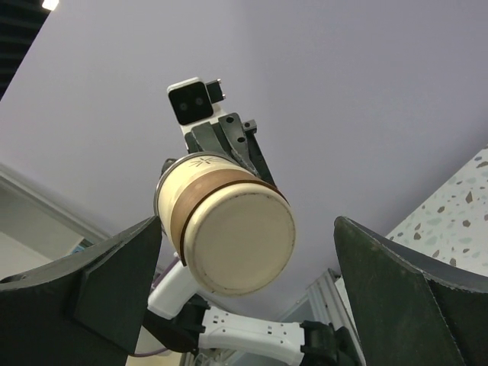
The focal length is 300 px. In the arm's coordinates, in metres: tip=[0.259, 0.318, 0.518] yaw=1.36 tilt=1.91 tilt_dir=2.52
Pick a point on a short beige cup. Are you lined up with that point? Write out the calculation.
Short beige cup: pixel (227, 221)
Spot straight below the gripper: (247, 223)
Offset right in the image ≈ -0.005 m
Offset up in the image ≈ 0.000 m
Image right, in the arm's axes = (cos(yaw), sin(yaw)) = (cos(1.36), sin(1.36)) = (0.209, 0.978)
Image up, in the arm's axes = (-sin(yaw), cos(yaw)) = (-0.978, 0.209)
Move = offset right * image right + offset up * image up = -0.005 * (0.209, 0.978) + 0.000 * (-0.978, 0.209) = (-0.001, -0.005) m
Target = tip + move = (0.259, 0.318) + (-0.001, -0.005) = (0.258, 0.313) m
Distance to move = sqrt((-0.001)^2 + (-0.005)^2) = 0.005 m
Lined up (within 0.02 m)? 0.005 < 0.02, so yes
